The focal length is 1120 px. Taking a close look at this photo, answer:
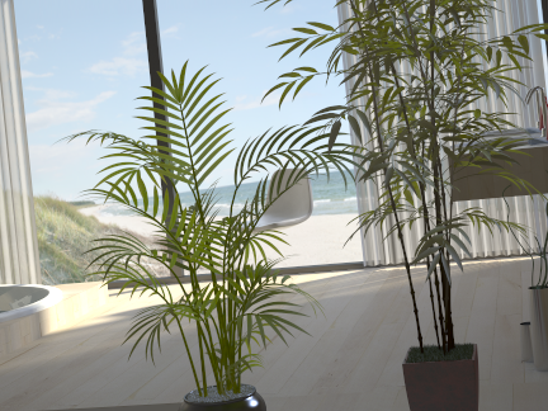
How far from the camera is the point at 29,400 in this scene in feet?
14.6

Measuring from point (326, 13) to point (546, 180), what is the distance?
13278 mm

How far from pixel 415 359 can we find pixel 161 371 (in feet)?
5.80

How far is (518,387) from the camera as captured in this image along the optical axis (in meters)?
3.81

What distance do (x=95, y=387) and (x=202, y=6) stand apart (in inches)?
520

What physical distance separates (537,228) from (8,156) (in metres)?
3.35

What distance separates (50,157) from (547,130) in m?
13.2

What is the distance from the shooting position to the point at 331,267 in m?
7.01

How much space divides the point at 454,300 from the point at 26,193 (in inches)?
121

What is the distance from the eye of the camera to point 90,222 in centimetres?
1706

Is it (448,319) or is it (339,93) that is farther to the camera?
(339,93)

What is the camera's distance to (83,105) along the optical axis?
16942mm

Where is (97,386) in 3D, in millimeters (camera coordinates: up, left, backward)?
(-709, 698, -4549)

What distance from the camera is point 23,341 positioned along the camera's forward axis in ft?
18.5

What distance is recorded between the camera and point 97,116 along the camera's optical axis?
17004 millimetres

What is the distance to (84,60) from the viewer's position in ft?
55.5

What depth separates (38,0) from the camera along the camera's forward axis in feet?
54.6

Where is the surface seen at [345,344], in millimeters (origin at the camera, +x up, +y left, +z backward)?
(-583, -304, -4814)

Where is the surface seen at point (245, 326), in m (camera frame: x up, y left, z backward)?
(-0.58, 0.14, -5.48)
